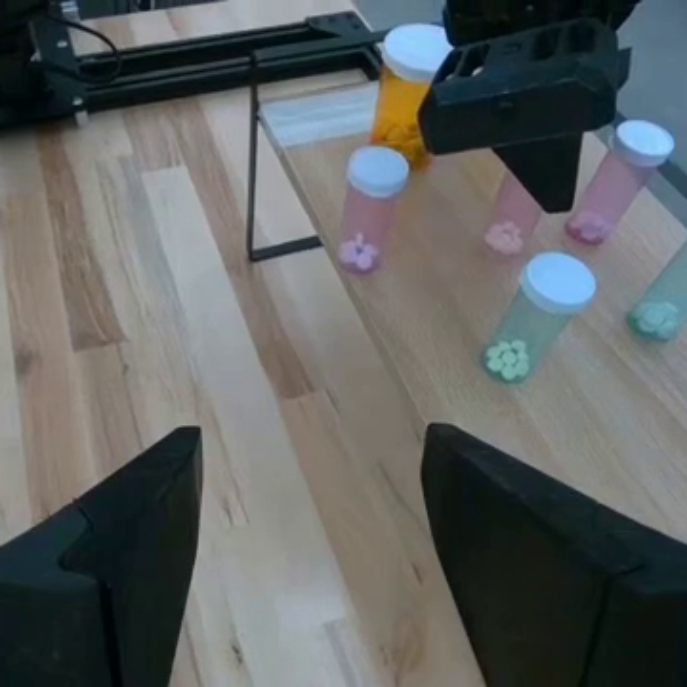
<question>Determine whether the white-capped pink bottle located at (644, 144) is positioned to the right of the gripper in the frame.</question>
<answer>Yes.</answer>
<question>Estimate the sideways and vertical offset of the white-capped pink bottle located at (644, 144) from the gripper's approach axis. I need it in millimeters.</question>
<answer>171 mm right and 44 mm up.</answer>
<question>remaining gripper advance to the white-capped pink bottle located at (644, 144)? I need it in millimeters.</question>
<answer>210 mm.</answer>
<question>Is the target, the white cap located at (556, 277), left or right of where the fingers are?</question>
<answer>Right.</answer>
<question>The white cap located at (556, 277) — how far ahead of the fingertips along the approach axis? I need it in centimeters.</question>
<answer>13.8 cm.</answer>
